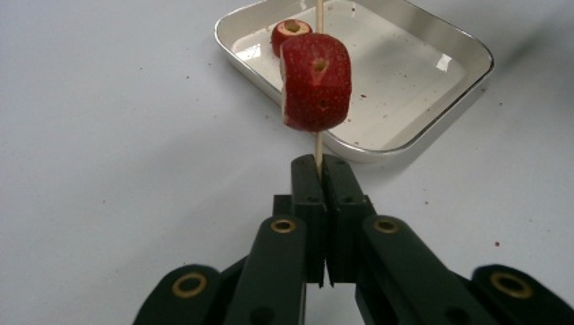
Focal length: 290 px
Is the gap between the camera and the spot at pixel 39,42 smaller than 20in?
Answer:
yes
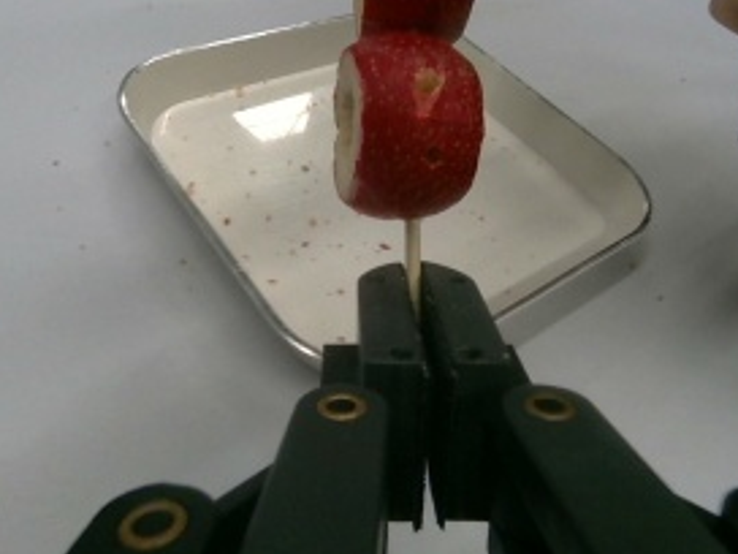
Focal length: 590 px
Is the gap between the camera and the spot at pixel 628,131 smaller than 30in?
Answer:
yes
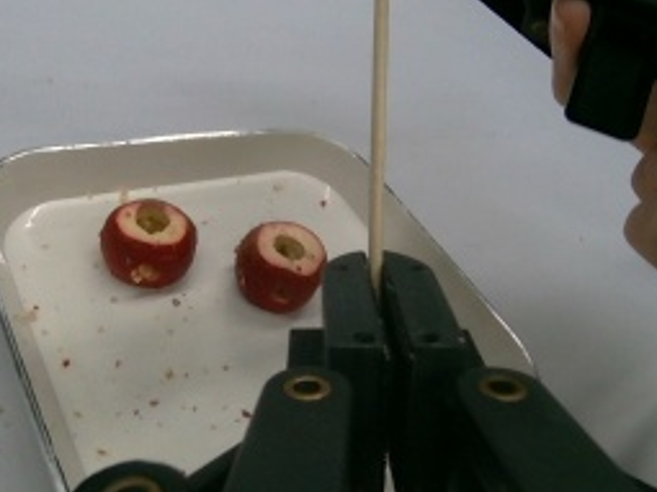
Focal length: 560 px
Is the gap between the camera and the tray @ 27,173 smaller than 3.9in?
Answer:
no
